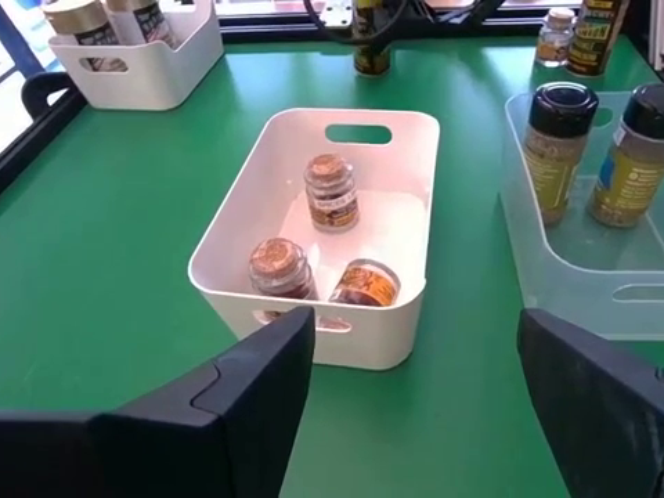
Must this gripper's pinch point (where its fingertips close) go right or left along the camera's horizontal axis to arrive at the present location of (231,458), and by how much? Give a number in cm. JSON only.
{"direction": "left", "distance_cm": 3.4}

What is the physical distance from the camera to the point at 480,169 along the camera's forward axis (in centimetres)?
42.8

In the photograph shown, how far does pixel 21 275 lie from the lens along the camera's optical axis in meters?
0.399

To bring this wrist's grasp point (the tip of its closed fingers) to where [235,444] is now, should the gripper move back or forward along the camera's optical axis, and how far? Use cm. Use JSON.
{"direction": "back", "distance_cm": 4.3}

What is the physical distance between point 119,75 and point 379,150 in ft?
1.134

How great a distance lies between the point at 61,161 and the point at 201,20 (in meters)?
0.276

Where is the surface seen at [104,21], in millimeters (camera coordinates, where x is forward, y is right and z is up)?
(535, -258, 260)

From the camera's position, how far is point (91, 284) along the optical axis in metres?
0.382

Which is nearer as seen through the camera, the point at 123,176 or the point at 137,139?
the point at 123,176

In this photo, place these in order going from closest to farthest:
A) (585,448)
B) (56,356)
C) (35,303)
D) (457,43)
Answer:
1. (585,448)
2. (56,356)
3. (35,303)
4. (457,43)

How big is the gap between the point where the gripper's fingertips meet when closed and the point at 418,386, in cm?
19.4

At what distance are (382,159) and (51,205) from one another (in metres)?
0.329

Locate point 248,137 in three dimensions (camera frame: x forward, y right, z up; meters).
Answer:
(0.511, -0.092, 0.124)

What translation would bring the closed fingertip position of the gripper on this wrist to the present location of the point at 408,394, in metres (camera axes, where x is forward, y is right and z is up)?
(0.174, 0.029, -0.073)

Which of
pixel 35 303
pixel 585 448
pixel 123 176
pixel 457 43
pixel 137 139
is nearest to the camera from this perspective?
pixel 585 448

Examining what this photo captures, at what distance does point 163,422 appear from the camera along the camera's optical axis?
0.056m

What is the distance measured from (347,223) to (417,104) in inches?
8.84

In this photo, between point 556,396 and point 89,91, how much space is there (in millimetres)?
631

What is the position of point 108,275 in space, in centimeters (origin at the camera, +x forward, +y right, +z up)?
(38.6, -18.3, -2.2)

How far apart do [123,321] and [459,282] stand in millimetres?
257

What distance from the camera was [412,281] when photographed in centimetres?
33.9

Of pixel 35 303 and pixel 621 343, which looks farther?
pixel 35 303

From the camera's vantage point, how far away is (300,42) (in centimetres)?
67.5

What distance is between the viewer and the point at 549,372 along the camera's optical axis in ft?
0.277

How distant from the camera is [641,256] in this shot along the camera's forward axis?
332mm

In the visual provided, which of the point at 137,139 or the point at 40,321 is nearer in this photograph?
the point at 40,321

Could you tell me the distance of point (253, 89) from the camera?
58.7cm
